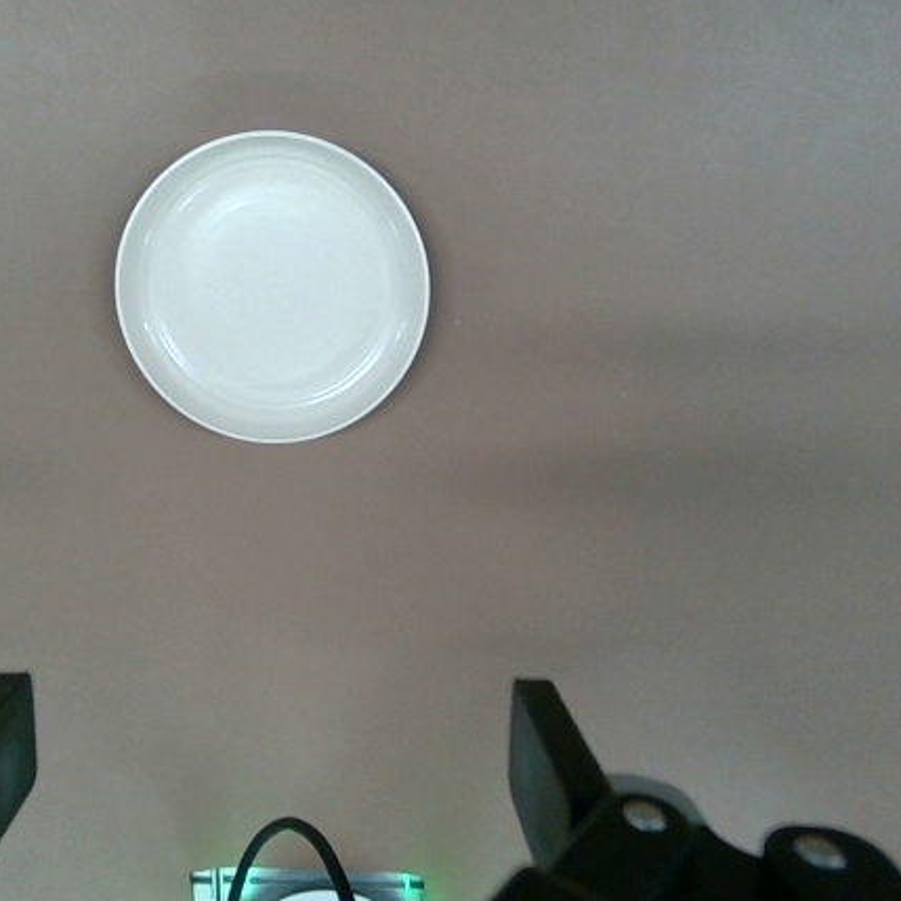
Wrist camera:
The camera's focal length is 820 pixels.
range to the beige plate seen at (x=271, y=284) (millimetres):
535
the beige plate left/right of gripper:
left
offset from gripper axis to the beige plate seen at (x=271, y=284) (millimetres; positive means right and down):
(-26, -92)
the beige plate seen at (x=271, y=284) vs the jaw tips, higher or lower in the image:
higher
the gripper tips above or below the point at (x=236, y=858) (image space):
above
